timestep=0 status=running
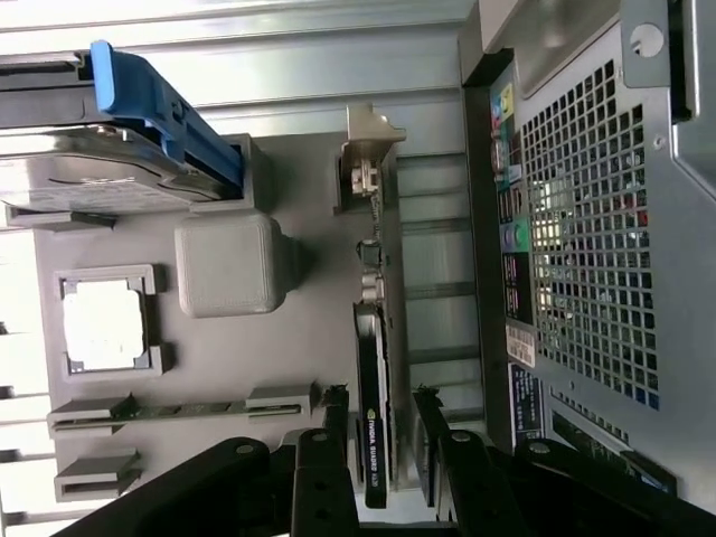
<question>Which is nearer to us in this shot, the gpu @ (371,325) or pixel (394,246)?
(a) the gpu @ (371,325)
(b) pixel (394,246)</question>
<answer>a</answer>
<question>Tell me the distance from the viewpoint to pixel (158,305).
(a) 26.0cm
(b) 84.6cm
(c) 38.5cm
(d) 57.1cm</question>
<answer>a</answer>
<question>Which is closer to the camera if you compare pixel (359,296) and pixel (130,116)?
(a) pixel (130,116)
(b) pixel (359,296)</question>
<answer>a</answer>
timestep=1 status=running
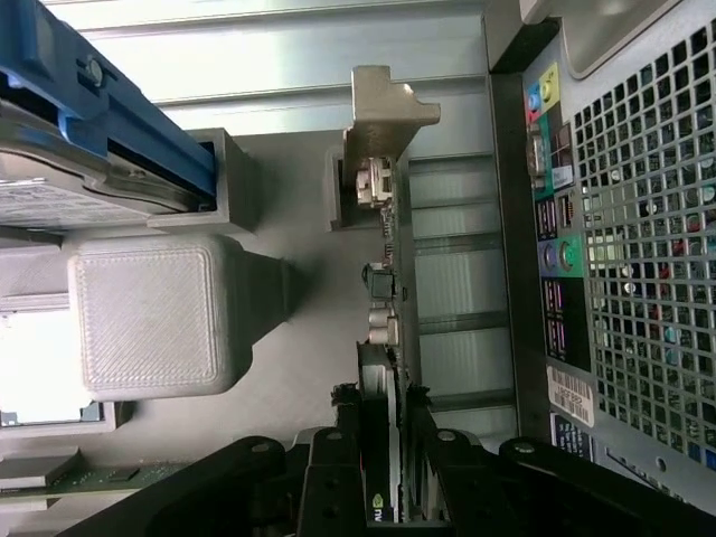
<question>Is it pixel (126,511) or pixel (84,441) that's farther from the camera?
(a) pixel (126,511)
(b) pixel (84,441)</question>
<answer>b</answer>
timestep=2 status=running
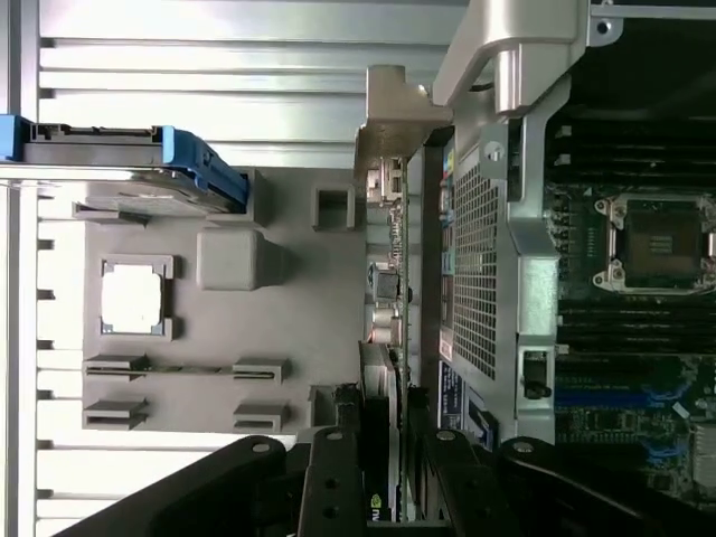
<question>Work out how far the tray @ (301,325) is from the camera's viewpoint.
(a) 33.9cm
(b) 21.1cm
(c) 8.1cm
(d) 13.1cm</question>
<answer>a</answer>
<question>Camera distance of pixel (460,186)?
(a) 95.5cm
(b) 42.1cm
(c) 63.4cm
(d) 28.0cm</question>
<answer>d</answer>
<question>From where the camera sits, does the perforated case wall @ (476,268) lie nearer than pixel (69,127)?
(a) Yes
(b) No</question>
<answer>b</answer>
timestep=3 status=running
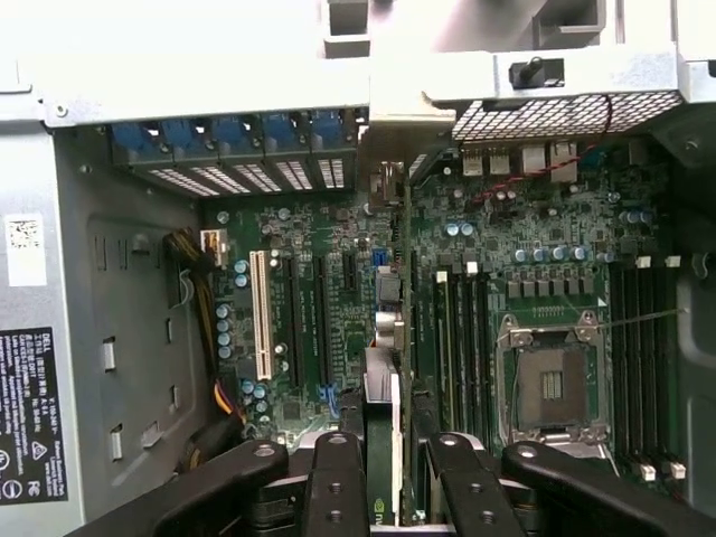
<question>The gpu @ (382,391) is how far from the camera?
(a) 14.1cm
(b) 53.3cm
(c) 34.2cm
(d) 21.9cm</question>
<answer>a</answer>
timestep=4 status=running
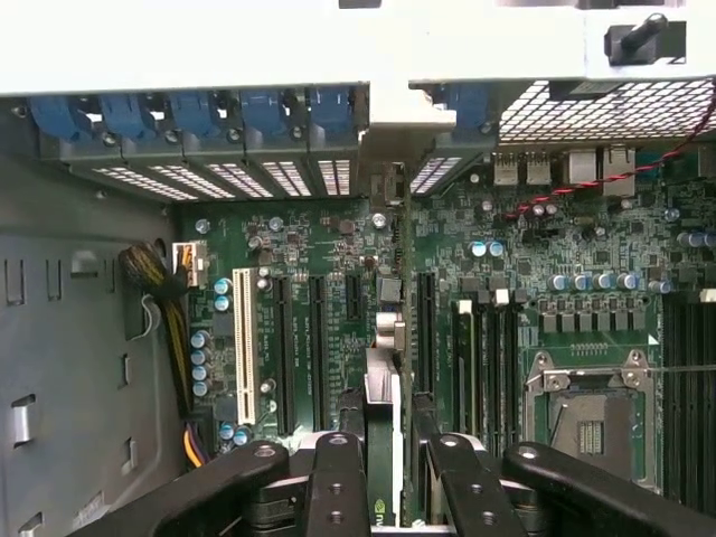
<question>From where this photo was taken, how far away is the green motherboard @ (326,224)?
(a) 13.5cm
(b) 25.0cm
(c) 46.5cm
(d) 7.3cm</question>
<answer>b</answer>
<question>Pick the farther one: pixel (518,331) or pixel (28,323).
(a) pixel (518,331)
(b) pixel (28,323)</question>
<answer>a</answer>
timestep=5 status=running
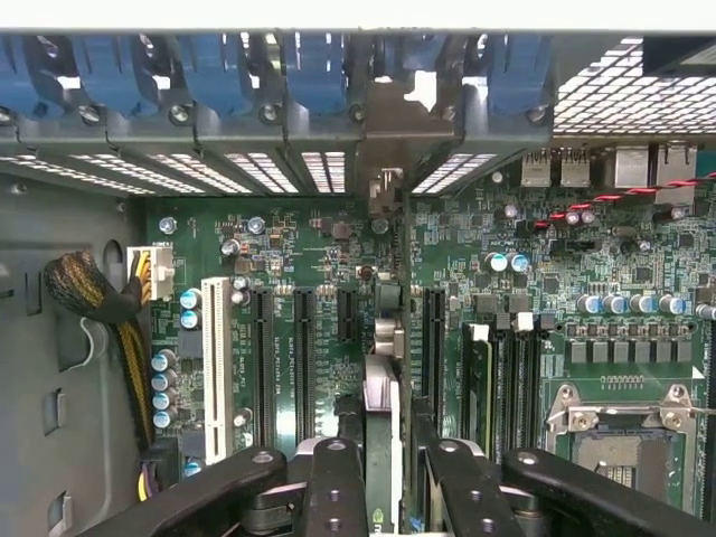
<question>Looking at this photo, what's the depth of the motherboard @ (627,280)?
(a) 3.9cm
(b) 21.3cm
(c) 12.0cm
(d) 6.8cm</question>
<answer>b</answer>
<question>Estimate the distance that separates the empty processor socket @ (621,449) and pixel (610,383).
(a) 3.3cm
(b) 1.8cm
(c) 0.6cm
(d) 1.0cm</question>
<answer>a</answer>
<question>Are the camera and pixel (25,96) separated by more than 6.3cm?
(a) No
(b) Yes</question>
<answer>b</answer>
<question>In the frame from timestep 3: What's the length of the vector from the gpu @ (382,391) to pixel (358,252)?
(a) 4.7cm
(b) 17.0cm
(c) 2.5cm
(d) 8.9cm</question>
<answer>b</answer>
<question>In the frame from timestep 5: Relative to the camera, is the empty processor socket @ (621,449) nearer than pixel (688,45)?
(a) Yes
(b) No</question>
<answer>b</answer>
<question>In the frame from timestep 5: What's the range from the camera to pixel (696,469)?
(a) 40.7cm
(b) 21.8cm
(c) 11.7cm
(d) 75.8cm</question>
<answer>b</answer>
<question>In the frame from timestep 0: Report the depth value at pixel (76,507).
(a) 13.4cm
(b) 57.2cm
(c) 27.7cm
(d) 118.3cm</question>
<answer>c</answer>
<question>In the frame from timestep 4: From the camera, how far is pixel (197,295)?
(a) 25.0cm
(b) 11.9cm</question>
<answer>a</answer>
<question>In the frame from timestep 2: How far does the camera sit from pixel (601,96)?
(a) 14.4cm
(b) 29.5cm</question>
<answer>b</answer>
